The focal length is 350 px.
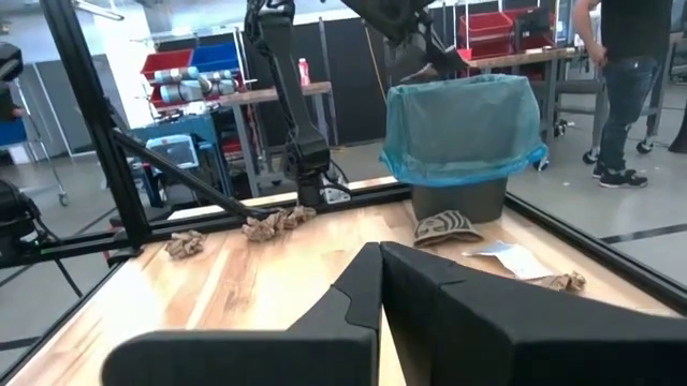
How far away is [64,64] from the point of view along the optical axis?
1.877 feet

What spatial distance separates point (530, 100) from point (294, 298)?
45.6 cm

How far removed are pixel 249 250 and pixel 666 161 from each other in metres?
3.563

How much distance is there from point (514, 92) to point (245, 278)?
49.7cm

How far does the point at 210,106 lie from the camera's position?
263.0 cm

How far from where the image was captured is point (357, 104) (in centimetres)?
432.5

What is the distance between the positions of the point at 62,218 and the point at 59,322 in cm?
341.9

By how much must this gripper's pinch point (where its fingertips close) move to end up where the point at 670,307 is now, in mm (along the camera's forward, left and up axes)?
(253, -331, -100)

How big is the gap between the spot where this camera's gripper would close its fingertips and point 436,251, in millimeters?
451

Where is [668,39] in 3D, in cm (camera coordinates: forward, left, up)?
(213.0, -199.0, 96.2)

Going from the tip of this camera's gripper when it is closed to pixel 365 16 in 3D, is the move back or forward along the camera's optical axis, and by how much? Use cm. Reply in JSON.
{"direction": "forward", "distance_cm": 36.8}

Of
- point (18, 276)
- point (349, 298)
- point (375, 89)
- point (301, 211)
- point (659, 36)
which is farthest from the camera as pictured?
point (375, 89)

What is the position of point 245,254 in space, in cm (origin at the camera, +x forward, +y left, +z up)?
(61.0, 17.7, -10.6)

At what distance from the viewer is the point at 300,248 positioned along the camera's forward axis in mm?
605

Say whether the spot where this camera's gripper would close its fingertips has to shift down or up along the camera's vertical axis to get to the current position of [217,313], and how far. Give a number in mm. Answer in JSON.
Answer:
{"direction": "down", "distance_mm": 140}

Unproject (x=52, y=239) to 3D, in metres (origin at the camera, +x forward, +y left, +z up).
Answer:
(0.741, 0.634, -0.097)

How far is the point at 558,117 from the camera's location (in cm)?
357.7

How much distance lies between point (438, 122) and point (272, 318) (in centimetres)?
36.7

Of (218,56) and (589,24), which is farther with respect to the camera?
(218,56)

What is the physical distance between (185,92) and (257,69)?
975mm

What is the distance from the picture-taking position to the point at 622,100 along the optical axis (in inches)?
88.93

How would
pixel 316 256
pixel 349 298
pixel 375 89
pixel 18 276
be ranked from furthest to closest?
1. pixel 375 89
2. pixel 18 276
3. pixel 316 256
4. pixel 349 298

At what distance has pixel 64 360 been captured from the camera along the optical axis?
41.2cm

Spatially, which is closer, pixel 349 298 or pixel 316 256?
pixel 349 298

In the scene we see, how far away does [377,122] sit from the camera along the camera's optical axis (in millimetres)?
4451

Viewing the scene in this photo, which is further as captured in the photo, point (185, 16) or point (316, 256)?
point (185, 16)

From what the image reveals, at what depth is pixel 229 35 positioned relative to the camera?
3510mm
